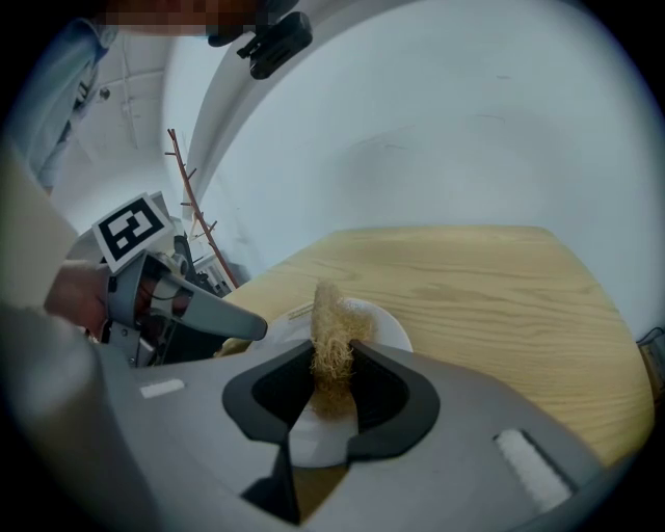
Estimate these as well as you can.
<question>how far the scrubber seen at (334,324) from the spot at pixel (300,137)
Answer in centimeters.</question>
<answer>Approximately 54.6 cm</answer>
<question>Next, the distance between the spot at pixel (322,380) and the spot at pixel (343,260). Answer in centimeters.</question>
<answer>Approximately 23.2 cm</answer>
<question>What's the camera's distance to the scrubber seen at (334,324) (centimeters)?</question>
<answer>Approximately 10.2 cm</answer>
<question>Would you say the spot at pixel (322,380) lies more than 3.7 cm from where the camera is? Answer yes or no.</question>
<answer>Yes</answer>
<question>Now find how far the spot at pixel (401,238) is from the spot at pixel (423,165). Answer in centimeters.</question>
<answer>Approximately 17.4 cm</answer>
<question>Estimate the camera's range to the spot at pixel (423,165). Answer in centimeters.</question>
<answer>Approximately 28.7 cm</answer>
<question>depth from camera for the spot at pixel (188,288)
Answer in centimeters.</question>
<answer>Approximately 9.7 cm</answer>
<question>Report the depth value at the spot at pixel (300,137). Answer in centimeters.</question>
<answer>Approximately 41.2 cm</answer>
